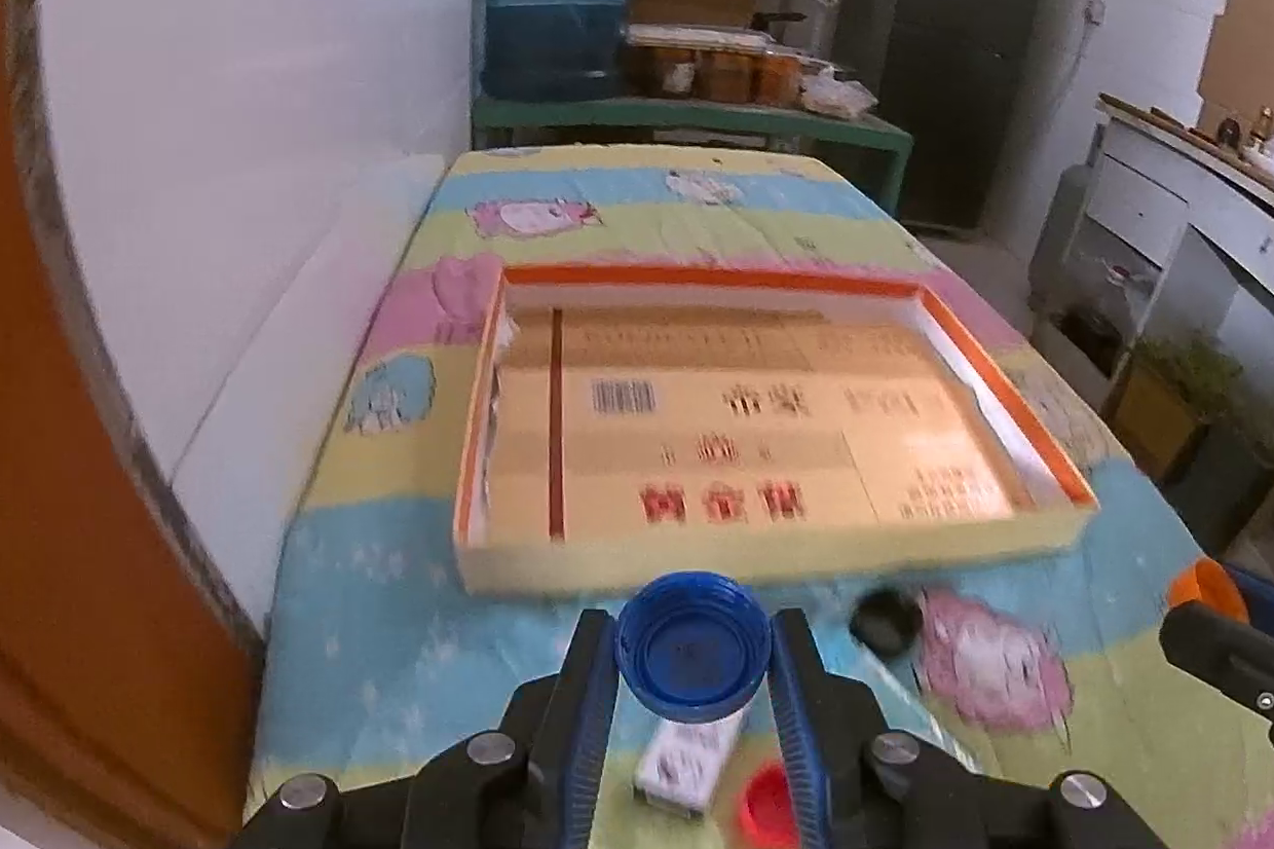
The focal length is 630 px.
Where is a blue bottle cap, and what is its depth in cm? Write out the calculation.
Pixel: (694, 638)
Edge pixels: (693, 571), (693, 723)
Size in pixels = 723 − 571 = 152 px
Physical size ≈ 3.0 cm
Distance from the camera = focal length × physical size / size in pixels = 630 × 3.0 / 152 = 12.4 cm
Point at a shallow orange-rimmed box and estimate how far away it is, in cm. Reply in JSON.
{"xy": [546, 518], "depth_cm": 26.7}
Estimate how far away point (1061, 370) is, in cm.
146.9
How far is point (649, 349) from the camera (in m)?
0.369
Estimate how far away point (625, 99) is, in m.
0.965
